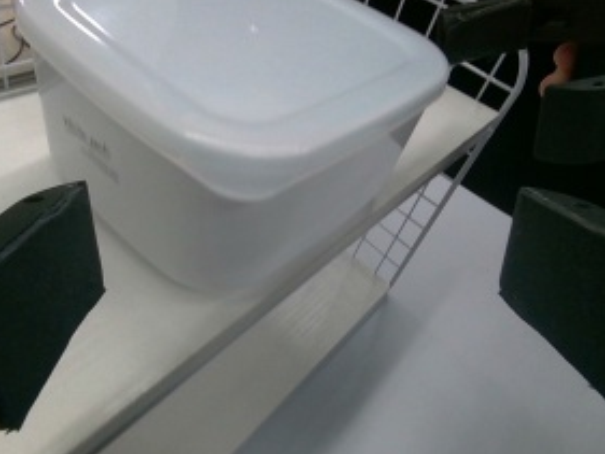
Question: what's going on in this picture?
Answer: a white lidded plastic container sits on a white shelf with wire grid sides, with dark gripper fingers at the edges of the view.

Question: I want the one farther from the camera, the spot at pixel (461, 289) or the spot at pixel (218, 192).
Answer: The spot at pixel (461, 289)

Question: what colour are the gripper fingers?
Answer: black, or very dark

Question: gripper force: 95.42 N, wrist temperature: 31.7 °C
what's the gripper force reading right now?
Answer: the gripper force is 95.42 N.

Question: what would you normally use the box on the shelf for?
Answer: storing food or small items

